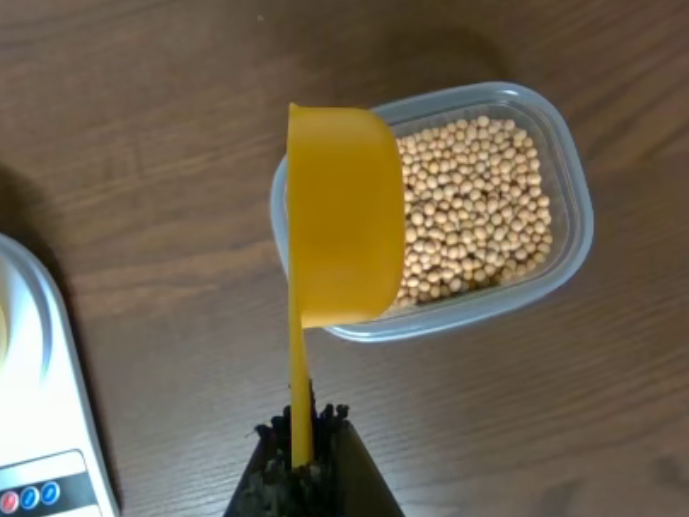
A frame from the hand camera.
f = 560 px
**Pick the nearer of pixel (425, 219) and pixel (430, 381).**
That would be pixel (425, 219).

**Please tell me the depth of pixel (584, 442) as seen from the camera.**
About 0.359 metres from the camera.

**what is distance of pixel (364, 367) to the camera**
The depth is 0.359 metres.

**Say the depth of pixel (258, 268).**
Looks like 0.361 metres.

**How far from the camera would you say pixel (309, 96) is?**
I'd estimate 0.369 metres.

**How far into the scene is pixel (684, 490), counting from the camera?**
Roughly 0.358 metres from the viewpoint.

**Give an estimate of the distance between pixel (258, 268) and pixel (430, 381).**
My estimate is 0.133 metres.

